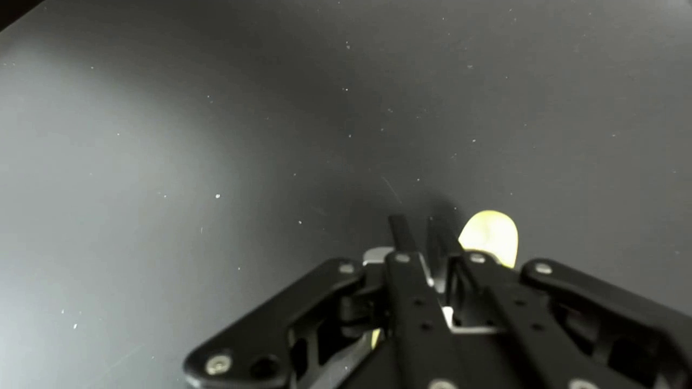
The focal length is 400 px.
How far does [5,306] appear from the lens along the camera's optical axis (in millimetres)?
258

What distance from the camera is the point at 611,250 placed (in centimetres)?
26.7

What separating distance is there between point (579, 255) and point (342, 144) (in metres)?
0.177

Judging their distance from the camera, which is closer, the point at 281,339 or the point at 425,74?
the point at 281,339

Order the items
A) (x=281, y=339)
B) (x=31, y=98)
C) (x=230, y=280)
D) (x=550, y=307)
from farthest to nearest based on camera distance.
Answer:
1. (x=31, y=98)
2. (x=230, y=280)
3. (x=550, y=307)
4. (x=281, y=339)

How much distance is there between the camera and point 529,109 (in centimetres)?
28.7

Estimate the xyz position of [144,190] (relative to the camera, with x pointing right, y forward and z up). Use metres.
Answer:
(-0.141, 0.274, 0.004)

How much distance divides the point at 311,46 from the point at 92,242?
20.6 cm

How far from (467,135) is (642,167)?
0.124 meters

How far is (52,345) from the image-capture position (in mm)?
253

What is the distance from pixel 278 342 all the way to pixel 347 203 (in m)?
0.185

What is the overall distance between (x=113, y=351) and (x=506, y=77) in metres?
0.327

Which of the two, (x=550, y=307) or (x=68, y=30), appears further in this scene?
(x=68, y=30)

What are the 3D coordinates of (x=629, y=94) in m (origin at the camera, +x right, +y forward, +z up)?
(0.204, 0.289, 0.075)

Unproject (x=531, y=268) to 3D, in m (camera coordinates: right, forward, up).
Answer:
(0.056, 0.122, -0.022)

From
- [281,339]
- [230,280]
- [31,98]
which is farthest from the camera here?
[31,98]

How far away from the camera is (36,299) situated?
25.9 centimetres

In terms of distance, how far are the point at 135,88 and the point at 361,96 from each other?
164 mm

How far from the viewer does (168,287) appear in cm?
26.1

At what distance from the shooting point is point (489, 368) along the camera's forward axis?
0.278ft

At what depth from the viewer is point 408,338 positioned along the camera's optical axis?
0.084m

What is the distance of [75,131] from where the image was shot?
282 mm

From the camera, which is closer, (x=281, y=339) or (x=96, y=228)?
(x=281, y=339)
